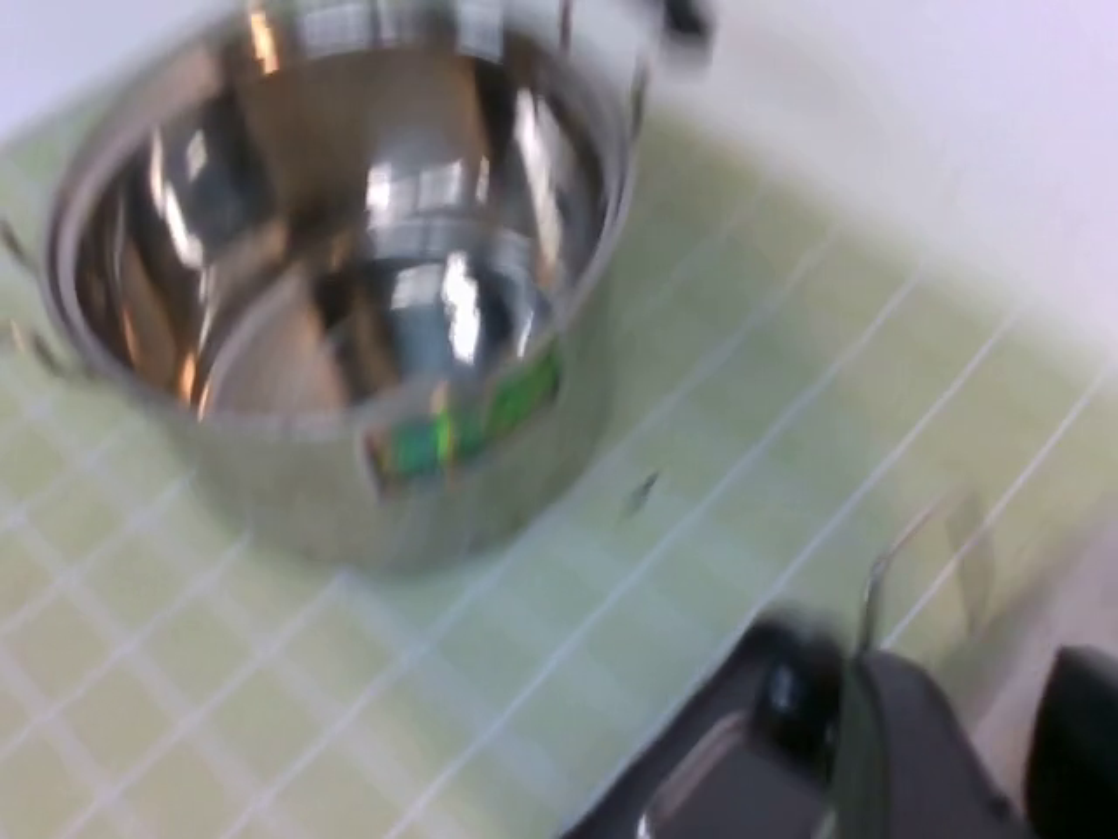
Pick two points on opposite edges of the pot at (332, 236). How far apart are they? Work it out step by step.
True size ≈ 22.1 cm
Edges: (47, 234), (606, 300)
Apparent size = √((606 − 47)² + (300 − 234)²) = 563 px
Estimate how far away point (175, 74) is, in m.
0.454
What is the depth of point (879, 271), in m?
0.553
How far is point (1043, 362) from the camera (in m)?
0.514
